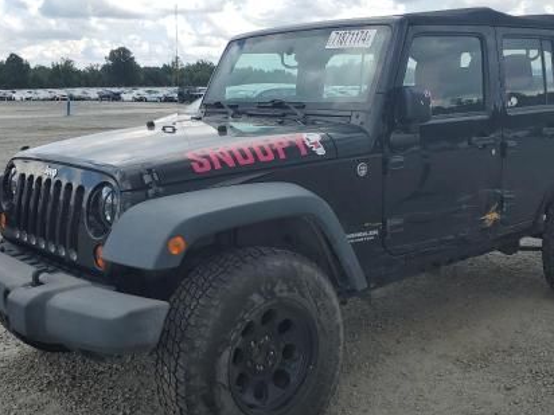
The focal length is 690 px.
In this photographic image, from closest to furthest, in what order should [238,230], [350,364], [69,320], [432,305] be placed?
[69,320] < [238,230] < [350,364] < [432,305]

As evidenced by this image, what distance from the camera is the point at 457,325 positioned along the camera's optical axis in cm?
444

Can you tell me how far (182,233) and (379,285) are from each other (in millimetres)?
1494

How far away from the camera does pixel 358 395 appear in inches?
138

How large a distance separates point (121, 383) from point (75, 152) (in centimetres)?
127

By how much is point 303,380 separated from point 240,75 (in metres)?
2.12

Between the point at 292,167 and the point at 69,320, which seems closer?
the point at 69,320

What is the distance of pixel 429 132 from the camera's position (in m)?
3.72

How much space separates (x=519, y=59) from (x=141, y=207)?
9.18 ft

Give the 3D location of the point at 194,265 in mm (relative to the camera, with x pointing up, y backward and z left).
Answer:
(-252, -3032, 358)

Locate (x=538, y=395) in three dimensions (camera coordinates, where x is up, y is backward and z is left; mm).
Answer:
(-958, -3429, -1331)

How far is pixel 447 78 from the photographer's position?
12.8ft

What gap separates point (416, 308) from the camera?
4.81 metres

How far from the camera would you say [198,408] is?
105 inches

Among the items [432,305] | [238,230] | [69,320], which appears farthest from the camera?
[432,305]

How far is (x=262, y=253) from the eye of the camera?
9.54ft

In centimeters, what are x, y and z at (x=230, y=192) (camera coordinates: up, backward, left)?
(6, -289, 19)

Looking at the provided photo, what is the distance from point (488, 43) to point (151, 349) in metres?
2.76

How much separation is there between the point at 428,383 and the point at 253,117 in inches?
68.9

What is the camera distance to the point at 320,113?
365 cm

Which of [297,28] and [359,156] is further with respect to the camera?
[297,28]

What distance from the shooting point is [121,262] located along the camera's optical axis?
259 centimetres

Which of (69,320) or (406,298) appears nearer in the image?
(69,320)
